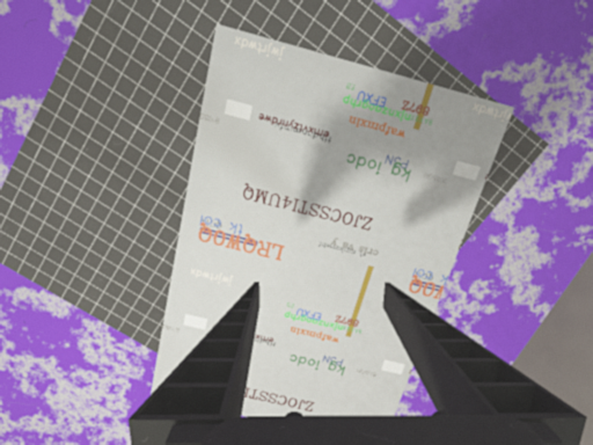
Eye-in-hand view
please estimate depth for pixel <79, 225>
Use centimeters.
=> roughly 23.9 cm
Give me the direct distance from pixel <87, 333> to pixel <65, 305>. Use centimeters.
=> roughly 2.9 cm
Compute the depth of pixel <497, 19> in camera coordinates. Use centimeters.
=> roughly 20.8 cm
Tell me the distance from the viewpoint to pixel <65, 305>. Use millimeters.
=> roughly 255 mm
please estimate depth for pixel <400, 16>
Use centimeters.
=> roughly 20.8 cm
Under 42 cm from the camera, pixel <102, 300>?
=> yes
